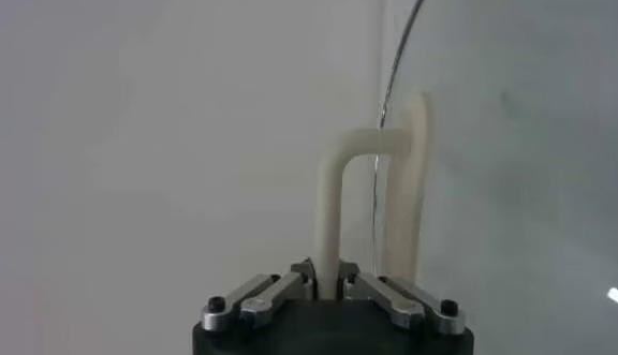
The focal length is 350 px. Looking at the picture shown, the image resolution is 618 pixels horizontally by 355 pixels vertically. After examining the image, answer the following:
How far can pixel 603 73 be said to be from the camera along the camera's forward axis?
0.174m

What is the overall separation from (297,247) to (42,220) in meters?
0.386

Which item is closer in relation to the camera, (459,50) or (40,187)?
(459,50)

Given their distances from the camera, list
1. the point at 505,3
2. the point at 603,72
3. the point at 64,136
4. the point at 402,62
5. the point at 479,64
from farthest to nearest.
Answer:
the point at 64,136
the point at 402,62
the point at 479,64
the point at 505,3
the point at 603,72

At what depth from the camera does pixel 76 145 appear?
48.5 centimetres

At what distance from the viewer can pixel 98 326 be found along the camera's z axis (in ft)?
1.973

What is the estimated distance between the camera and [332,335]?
0.450ft

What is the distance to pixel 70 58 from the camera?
445 millimetres

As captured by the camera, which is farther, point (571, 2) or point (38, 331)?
point (38, 331)

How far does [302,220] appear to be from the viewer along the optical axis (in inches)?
22.08

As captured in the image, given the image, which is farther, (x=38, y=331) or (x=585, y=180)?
(x=38, y=331)

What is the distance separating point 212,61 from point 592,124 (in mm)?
411

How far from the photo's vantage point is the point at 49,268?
0.551 m

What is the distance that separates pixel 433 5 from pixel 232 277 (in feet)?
1.590

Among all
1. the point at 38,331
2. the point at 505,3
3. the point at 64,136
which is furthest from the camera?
the point at 38,331

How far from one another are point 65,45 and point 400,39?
0.415 m

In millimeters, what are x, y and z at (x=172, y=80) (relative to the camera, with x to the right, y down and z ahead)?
(-181, -127, 466)

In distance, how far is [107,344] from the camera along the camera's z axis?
0.618 meters

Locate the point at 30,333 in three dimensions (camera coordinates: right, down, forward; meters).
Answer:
(-0.474, 0.264, 0.593)

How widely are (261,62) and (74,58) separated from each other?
0.773 ft

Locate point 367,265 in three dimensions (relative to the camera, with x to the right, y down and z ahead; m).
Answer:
(0.100, 0.151, 0.604)

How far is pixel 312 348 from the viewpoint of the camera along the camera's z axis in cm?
13.1

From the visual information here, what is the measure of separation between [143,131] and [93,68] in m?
0.097
